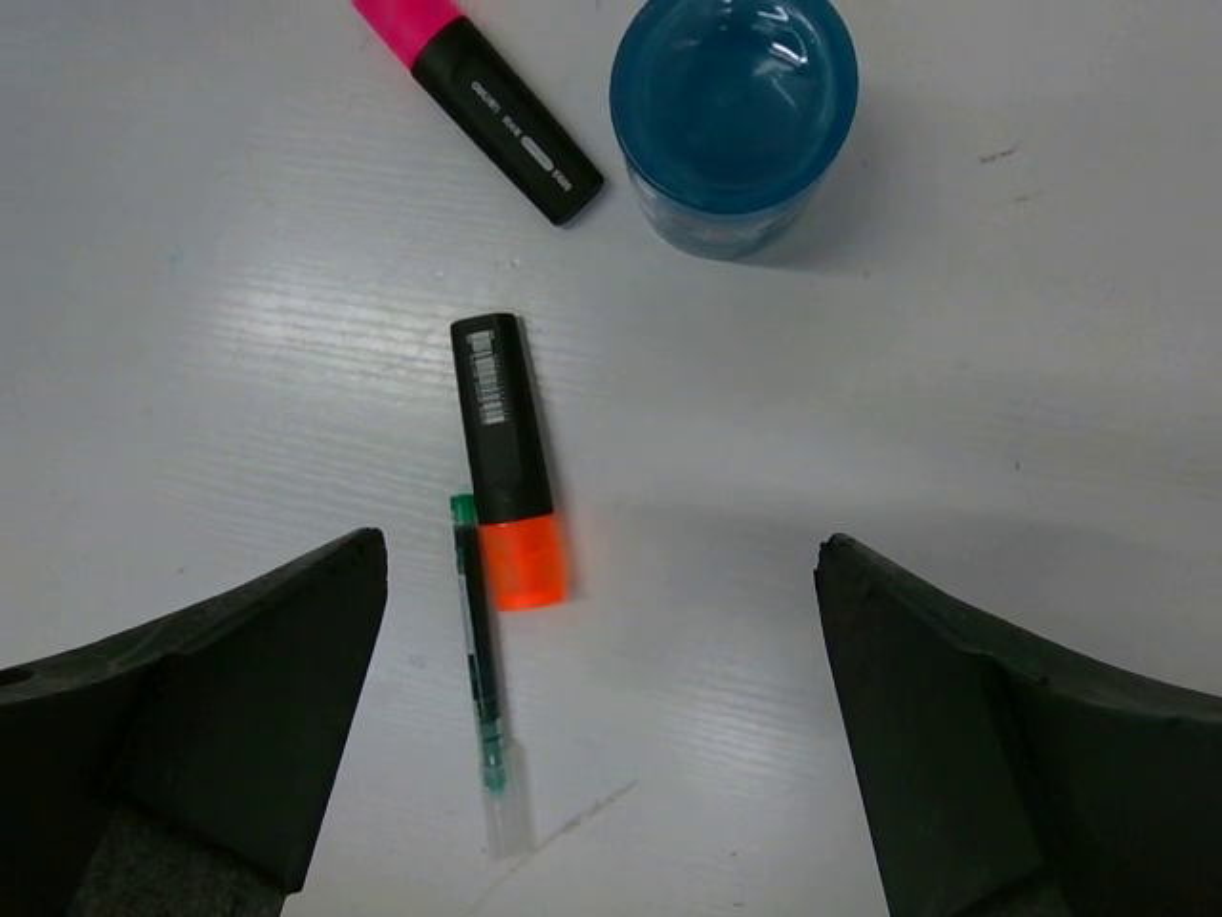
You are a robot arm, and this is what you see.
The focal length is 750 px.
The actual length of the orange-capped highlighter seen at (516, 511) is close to 10.4 cm.
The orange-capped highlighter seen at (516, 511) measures 2.6 cm across.
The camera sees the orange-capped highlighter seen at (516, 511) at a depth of 26.2 cm.
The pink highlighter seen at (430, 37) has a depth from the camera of 24.9 cm.
